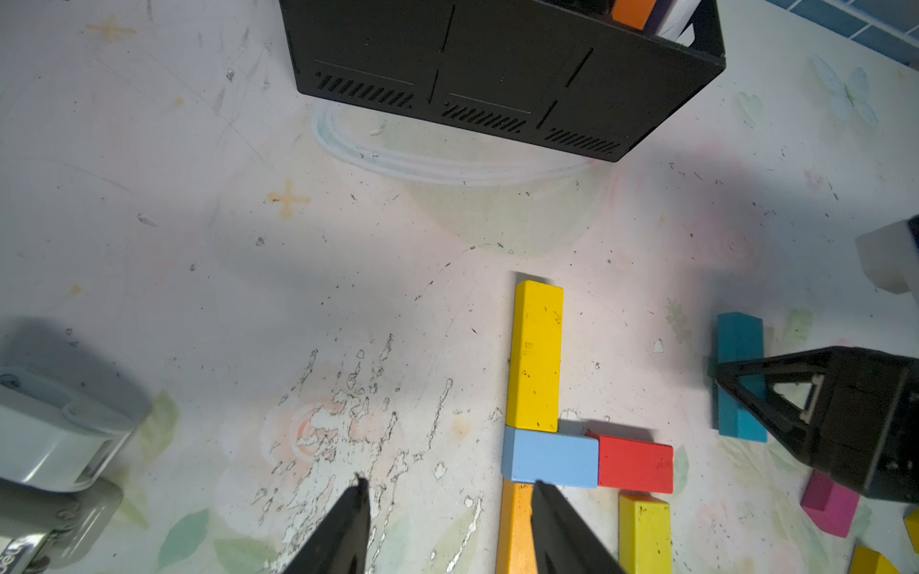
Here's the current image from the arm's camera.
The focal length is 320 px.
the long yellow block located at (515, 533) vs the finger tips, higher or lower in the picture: lower
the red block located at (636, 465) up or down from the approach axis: down
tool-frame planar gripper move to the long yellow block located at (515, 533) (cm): right by 4 and down by 11
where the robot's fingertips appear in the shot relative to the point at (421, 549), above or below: above
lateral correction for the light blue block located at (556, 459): right
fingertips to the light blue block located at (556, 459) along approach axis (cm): 7
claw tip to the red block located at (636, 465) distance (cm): 18
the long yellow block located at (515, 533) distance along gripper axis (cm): 5
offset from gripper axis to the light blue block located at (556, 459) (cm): right by 7 and down by 8
